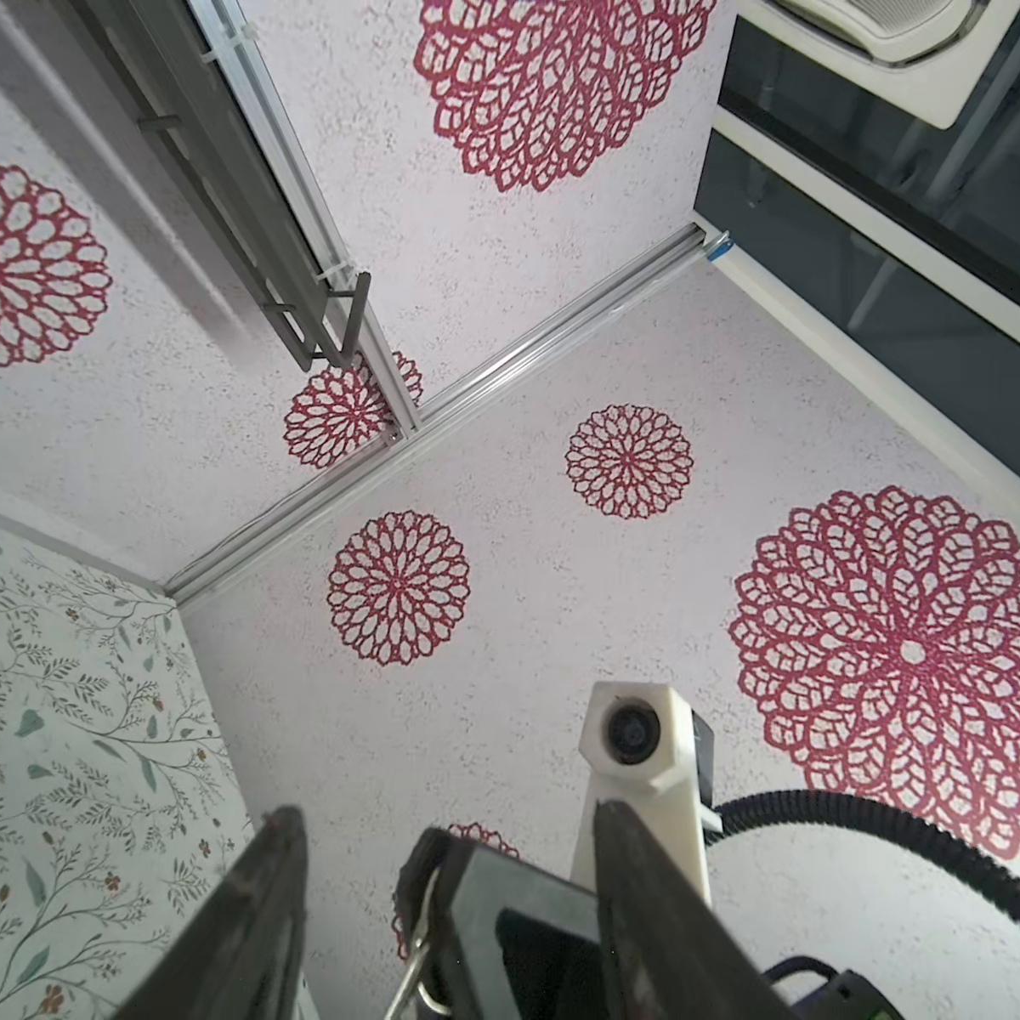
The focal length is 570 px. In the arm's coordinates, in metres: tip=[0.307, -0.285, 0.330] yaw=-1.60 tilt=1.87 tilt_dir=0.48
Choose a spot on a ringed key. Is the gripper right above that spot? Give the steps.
Ringed key: at (421, 959)
Where the gripper would land: left of the image
Offset right in the image ≈ 0.026 m
Offset up in the image ≈ 0.031 m
Image right, in the arm's axes = (cos(yaw), sin(yaw)) = (cos(-1.60), sin(-1.60)) = (-0.029, -1.000)
Image up, in the arm's axes = (-sin(yaw), cos(yaw)) = (1.000, -0.029)
Move = offset right × image right + offset up × image up = 0.026 × (-0.029, -1.000) + 0.031 × (1.000, -0.029) = (0.030, -0.027) m
New position = tip + move = (0.307, -0.285) + (0.030, -0.027) = (0.337, -0.312) m
Length of the move = √(0.030² + (-0.027)²) = 0.040 m
Lined up (within 0.02 m)? 0.040 ≥ 0.02, so no
